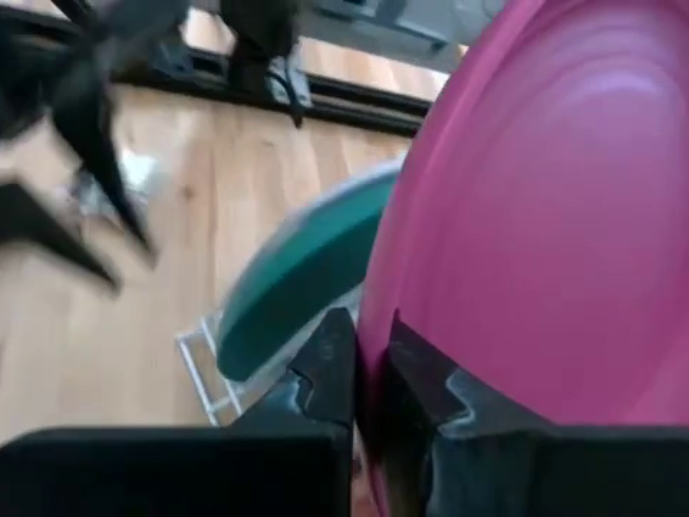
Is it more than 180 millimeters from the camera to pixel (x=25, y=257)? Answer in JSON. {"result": true}
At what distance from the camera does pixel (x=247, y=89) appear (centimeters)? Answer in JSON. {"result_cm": 61}
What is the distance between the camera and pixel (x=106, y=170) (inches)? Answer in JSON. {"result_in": 8}
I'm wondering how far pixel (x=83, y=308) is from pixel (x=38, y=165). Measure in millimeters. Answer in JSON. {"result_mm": 165}
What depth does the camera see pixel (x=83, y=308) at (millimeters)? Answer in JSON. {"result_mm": 396}
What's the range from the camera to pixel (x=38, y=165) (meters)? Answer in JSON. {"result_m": 0.44}
